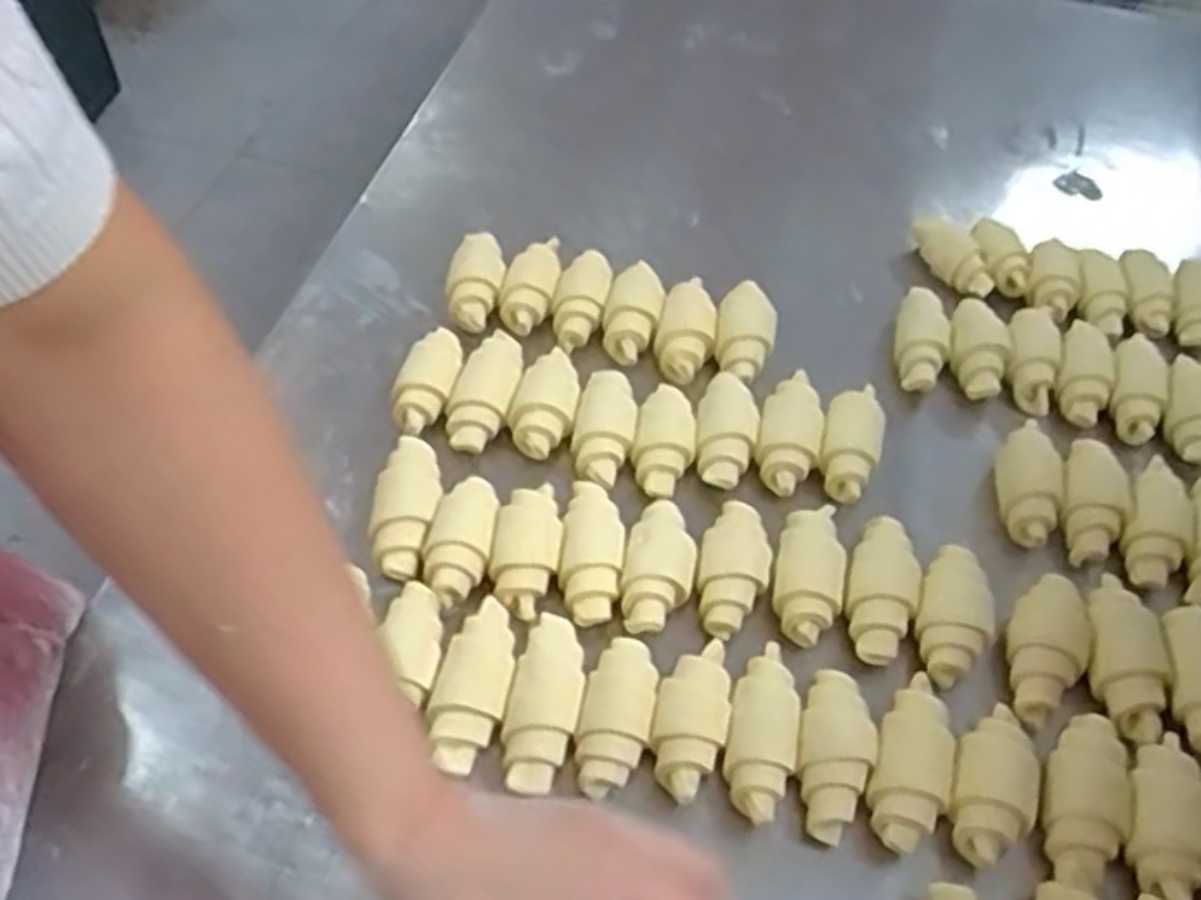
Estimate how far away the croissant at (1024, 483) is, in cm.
57.9
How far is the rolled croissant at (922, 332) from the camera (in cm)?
64.5
